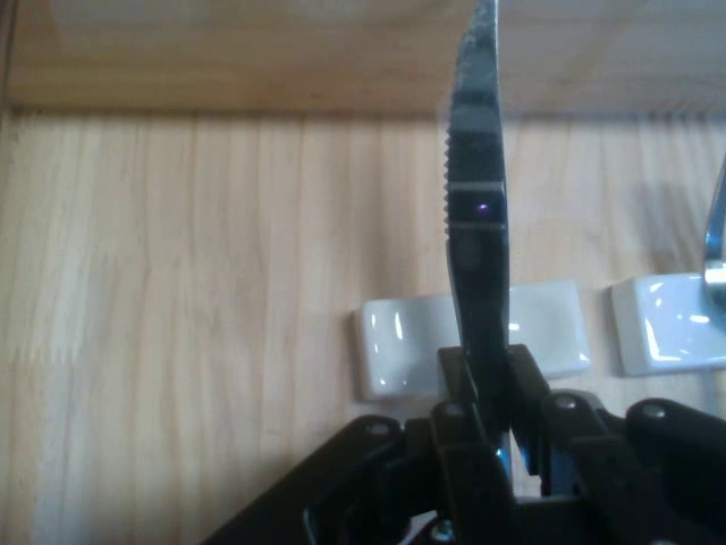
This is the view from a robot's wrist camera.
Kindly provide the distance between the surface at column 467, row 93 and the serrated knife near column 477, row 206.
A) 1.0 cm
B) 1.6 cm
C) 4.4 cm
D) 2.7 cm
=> D
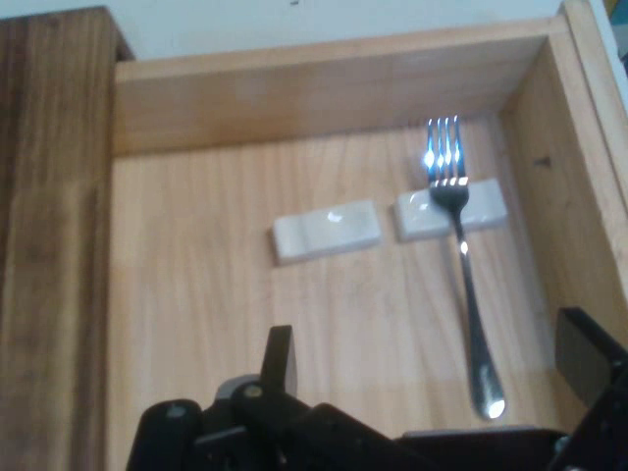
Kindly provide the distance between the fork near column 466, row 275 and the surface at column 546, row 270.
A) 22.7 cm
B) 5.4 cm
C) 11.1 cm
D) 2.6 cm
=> B
